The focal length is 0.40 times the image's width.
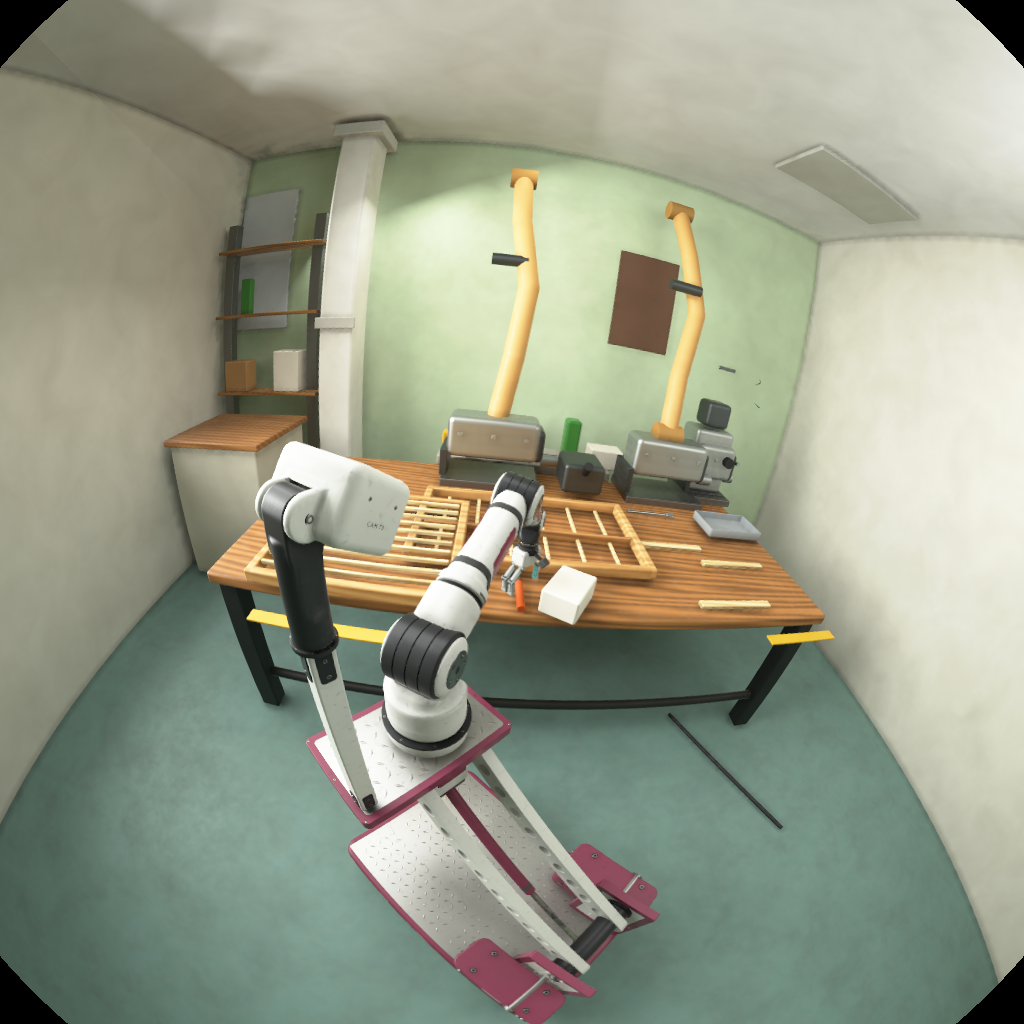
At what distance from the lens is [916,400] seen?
5.095 feet

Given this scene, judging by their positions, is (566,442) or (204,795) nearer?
(204,795)

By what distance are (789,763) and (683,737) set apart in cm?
63.8

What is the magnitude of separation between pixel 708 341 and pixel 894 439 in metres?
1.54

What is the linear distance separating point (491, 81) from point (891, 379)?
2.92 m

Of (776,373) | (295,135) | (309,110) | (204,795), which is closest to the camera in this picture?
(204,795)

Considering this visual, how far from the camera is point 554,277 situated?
2451 millimetres

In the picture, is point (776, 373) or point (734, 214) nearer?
point (734, 214)

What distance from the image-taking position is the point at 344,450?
2.55 meters

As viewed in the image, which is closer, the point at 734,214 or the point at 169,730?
the point at 169,730

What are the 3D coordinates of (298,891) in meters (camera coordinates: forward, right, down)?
(0.831, -0.737, 1.310)

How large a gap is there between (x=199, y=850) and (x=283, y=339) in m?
3.12

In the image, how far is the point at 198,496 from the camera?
2012 mm

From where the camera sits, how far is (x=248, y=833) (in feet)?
3.17

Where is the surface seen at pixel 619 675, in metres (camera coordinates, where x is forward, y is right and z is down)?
(2.054, 0.586, 0.891)

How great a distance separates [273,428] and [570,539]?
186.5 centimetres

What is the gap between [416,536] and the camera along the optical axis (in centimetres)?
149.7

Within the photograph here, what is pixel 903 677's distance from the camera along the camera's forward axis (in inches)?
58.24

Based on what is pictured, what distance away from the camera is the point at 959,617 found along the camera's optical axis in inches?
46.12

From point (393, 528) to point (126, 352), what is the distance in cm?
246.3

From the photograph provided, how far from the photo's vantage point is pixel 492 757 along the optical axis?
0.72 metres

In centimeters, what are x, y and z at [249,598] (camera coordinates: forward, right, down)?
(133.3, -101.6, 33.5)

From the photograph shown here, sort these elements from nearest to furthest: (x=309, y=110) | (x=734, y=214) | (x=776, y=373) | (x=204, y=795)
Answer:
(x=204, y=795), (x=309, y=110), (x=734, y=214), (x=776, y=373)
